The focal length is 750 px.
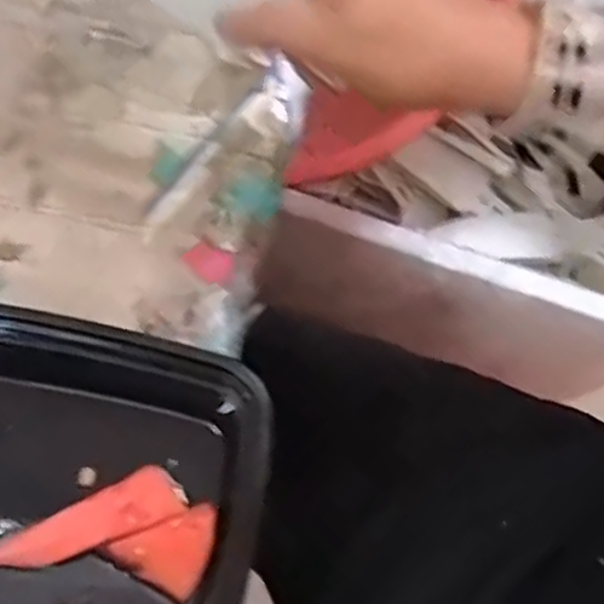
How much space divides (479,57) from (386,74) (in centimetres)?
3.7

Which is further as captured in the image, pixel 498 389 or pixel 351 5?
pixel 498 389

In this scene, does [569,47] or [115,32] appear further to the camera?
[115,32]

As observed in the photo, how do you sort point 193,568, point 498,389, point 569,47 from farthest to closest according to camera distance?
point 498,389 > point 193,568 > point 569,47

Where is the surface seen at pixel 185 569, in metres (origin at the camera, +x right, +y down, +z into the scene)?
(-0.050, 0.115, 0.327)

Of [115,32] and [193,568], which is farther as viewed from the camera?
[115,32]

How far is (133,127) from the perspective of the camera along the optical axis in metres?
0.418

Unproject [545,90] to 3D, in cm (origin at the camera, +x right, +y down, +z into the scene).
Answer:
(9.3, -8.1, 28.8)

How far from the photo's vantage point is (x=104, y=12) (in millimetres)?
448

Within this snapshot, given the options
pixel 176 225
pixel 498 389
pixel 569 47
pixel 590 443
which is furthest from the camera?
pixel 498 389

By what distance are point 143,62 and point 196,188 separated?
0.094 meters

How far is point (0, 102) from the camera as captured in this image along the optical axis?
1.398ft

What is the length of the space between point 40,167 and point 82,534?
20.0 centimetres

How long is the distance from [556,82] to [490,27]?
3.3 cm

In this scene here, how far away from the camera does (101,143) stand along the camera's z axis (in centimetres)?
41.5

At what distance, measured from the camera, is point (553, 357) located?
0.761 metres

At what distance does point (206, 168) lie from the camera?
0.407m

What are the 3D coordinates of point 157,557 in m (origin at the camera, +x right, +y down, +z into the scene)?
(-0.063, 0.112, 0.332)

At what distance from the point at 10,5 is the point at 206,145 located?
0.160 meters

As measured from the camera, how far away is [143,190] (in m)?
0.403

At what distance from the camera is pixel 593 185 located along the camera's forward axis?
30.6 centimetres

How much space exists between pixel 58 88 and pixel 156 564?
0.270 meters

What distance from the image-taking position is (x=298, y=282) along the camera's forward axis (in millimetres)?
752
